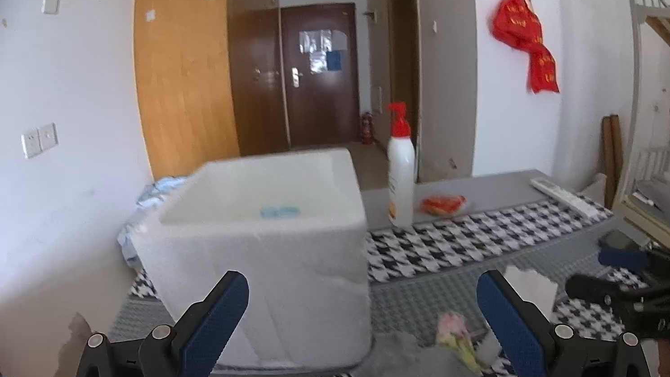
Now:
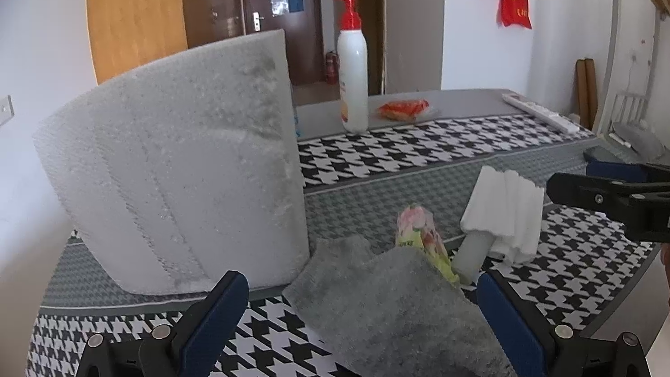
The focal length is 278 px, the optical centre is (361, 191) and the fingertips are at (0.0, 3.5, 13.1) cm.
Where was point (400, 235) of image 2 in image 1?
[440, 336]
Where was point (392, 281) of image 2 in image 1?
[433, 370]
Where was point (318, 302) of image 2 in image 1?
out of view
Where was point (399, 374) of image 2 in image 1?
out of view
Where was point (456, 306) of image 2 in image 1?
out of view
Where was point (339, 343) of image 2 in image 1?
out of view
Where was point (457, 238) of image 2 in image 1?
[481, 332]
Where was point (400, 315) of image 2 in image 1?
out of view
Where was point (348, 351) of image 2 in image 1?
out of view
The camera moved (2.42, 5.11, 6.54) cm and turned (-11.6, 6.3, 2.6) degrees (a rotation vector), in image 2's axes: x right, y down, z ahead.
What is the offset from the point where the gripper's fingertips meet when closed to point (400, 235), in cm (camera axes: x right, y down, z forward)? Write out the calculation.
In image 1: (440, 336)
Lens distortion: too large to triangulate
Estimated depth ≈ 18.0 cm
Right of the camera = (x - centre x) × depth / focal length = (400 - 361) × 18.0 / 278 = 2.5 cm
Down from the camera = (y - centre y) × depth / focal length = (235 - 191) × 18.0 / 278 = 2.8 cm
From the fingertips = (right, down, depth) - fingertips = (2.5, 2.8, 18.0) - (0.0, 3.5, 13.1) = (2.5, -0.7, 4.9) cm
Between the fingers? no
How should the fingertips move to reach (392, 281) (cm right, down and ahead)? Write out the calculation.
In image 1: (433, 370)
Lens distortion: too large to triangulate
Estimated depth ≈ 14.6 cm
Right of the camera ≈ 1.7 cm
Down from the camera ≈ 4.9 cm
From the fingertips = (right, down, depth) - fingertips = (1.7, 4.9, 14.6) - (0.0, 3.5, 13.1) = (1.7, 1.4, 1.5) cm
Between the fingers? no
